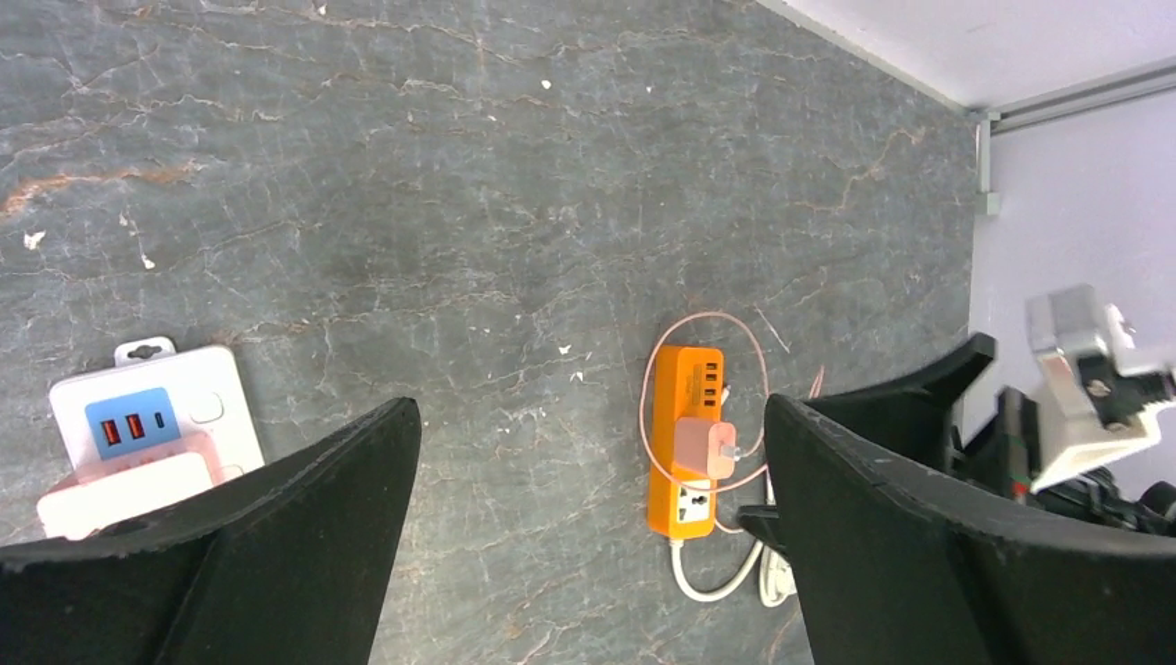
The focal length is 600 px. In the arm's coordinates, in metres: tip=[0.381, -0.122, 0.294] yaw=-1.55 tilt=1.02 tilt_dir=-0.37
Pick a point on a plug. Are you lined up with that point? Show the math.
Plug: pixel (707, 450)
Going straight down, the gripper lands at: (367, 375)
Offset right in the picture ~ 0.238 m
Offset up in the picture ~ -0.063 m
Picture right, in the arm's axes = (cos(yaw), sin(yaw)) = (cos(-1.55), sin(-1.55)) = (0.021, -1.000)
Picture up, in the arm's axes = (-sin(yaw), cos(yaw)) = (1.000, 0.021)
Move = offset right * picture right + offset up * picture up = 0.238 * (0.021, -1.000) + (-0.063) * (1.000, 0.021) = (-0.058, -0.239) m
Goal = tip + move = (0.381, -0.122) + (-0.058, -0.239) = (0.323, -0.361) m
Length of the move = sqrt((-0.058)**2 + (-0.239)**2) = 0.246 m
Lined up (within 0.02 m)? 0.246 >= 0.02, so no
